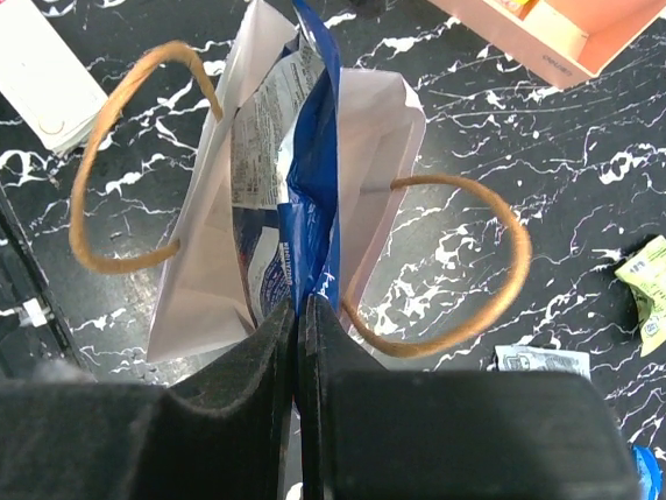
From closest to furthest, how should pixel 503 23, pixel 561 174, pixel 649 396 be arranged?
pixel 503 23 < pixel 561 174 < pixel 649 396

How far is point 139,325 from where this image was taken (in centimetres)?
36.8

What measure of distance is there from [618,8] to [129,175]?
1.424 ft

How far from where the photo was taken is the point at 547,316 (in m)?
0.45

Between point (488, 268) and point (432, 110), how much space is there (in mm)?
155

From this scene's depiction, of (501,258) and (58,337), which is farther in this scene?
(501,258)

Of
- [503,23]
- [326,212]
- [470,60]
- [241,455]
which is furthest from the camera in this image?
[470,60]

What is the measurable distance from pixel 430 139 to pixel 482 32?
10.7 centimetres

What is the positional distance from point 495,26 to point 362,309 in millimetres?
271

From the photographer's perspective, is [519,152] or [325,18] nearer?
[325,18]

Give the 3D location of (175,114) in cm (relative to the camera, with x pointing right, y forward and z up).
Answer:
(-12.6, 36.4, 10.8)

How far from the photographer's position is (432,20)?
0.41 metres

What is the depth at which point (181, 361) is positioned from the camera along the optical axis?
0.38 meters

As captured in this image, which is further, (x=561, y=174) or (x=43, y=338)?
(x=561, y=174)

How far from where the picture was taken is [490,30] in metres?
0.41

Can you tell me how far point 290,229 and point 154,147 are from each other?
0.927 feet

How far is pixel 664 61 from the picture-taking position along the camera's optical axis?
46.5 centimetres

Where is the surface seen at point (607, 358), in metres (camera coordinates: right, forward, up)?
(0.281, 0.469, -0.111)

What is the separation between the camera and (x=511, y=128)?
43.1 cm

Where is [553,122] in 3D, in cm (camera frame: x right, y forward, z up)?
(21.2, 44.0, 12.2)

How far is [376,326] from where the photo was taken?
41.2 cm

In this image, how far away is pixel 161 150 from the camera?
36.4 centimetres

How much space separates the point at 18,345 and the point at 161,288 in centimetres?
11.8
